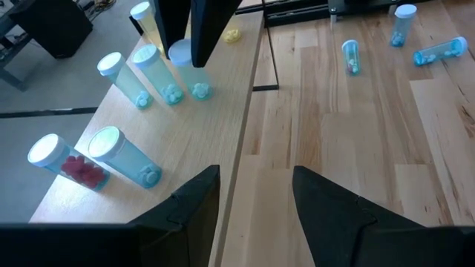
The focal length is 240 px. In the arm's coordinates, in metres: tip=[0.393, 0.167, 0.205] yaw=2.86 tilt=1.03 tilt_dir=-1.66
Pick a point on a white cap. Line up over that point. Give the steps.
White cap: at (47, 150)
Where the gripper would land: (304, 261)
Gap right in the picture ≈ -0.165 m
Gap up in the picture ≈ 0.048 m
Picture right, in the arm's axes = (cos(yaw), sin(yaw)) = (cos(2.86), sin(2.86)) = (-0.961, 0.278)
Picture up, in the arm's axes = (-sin(yaw), cos(yaw)) = (-0.278, -0.961)
Move = gap right × picture right + gap up × picture up = -0.165 × (-0.961, 0.278) + 0.048 × (-0.278, -0.961) = (0.145, -0.092) m
New position = tip + move = (0.393, 0.167) + (0.145, -0.092) = (0.538, 0.075) m
Distance to move = √(0.145² + (-0.092)²) = 0.172 m
Lined up before the move (within 0.02 m)? 0.172 ≥ 0.02, so no
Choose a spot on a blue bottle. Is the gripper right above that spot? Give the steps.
Blue bottle: at (453, 48)
Where the gripper would land: (304, 261)
Gap right in the picture ≈ 0.267 m
Gap up in the picture ≈ 0.273 m
Picture right, in the arm's axes = (cos(yaw), sin(yaw)) = (cos(2.86), sin(2.86)) = (-0.961, 0.278)
Picture up, in the arm's axes = (-sin(yaw), cos(yaw)) = (-0.278, -0.961)
Move = gap right × picture right + gap up × picture up = 0.267 × (-0.961, 0.278) + 0.273 × (-0.278, -0.961) = (-0.332, -0.188) m
New position = tip + move = (0.393, 0.167) + (-0.332, -0.188) = (0.061, -0.021) m
Distance to move = √((-0.332)² + (-0.188)²) = 0.382 m
Lined up (within 0.02 m)? 0.382 ≥ 0.02, so no
